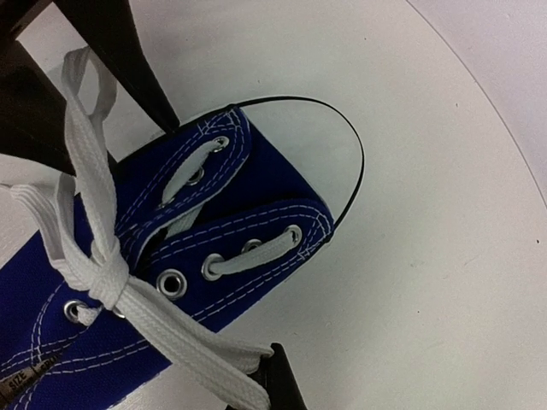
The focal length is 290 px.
For this image, determine the depth of the point at (367, 302). I need it in inches.
6.5 inches.
What's the range from the camera to the point at (485, 232), in inches?
8.7 inches.
What depth does the camera see the point at (460, 58) at, in inches?
12.5 inches.
Given the point at (148, 222) and the point at (202, 354), return the one closer to the camera.
The point at (202, 354).
From this vantage point, how far off is the point at (297, 88), in inches?
7.5 inches.
For this image, determine the depth of the point at (176, 234). I need it in inches.
3.6 inches.
Compute the norm of the vector from the point at (148, 222) to the point at (297, 88). I need it in inches.
5.7 inches.
